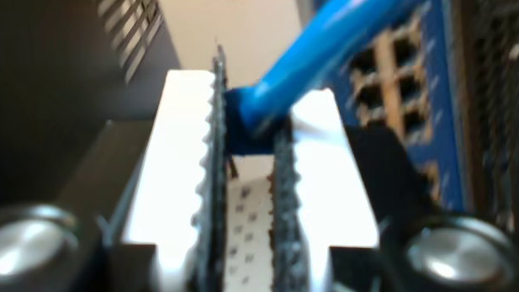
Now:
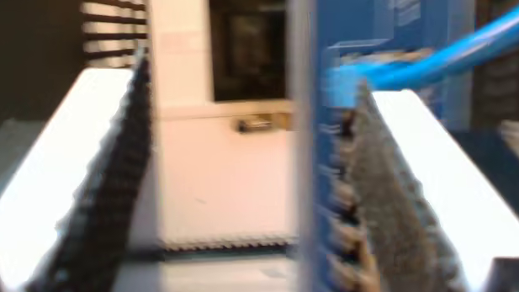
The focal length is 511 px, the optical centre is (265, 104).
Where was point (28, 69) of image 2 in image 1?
out of view
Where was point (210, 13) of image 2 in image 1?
out of view
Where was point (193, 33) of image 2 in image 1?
out of view
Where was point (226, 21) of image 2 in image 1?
out of view
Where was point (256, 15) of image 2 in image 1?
out of view
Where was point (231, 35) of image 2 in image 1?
out of view
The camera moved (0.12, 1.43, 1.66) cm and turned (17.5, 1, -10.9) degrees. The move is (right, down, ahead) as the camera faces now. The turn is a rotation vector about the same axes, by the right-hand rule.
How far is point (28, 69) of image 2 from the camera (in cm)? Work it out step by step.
In image 1: out of view, so can't triangulate
Estimated depth ≈ 30.3 cm
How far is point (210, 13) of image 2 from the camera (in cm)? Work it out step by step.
In image 1: out of view, so can't triangulate
Estimated depth ≈ 111.7 cm
